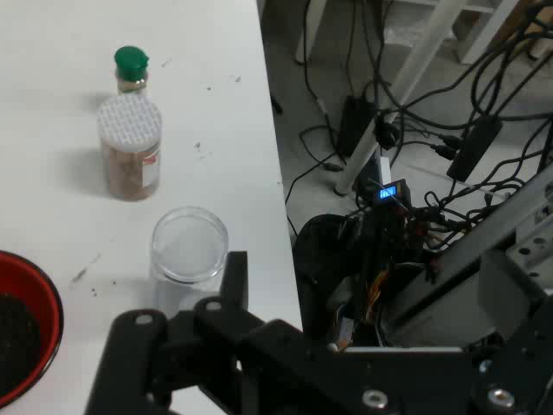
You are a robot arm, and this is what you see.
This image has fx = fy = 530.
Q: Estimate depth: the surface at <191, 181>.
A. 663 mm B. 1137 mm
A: A. 663 mm
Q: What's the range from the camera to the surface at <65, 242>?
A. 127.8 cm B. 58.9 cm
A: B. 58.9 cm
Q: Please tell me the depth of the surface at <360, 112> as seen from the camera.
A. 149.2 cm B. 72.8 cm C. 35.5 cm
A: A. 149.2 cm
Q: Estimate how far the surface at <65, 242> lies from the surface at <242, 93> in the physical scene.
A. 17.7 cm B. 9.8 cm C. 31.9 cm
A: C. 31.9 cm
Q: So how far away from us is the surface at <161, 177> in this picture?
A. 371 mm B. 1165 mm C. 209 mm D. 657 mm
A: D. 657 mm
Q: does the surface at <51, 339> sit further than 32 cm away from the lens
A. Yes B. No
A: A. Yes
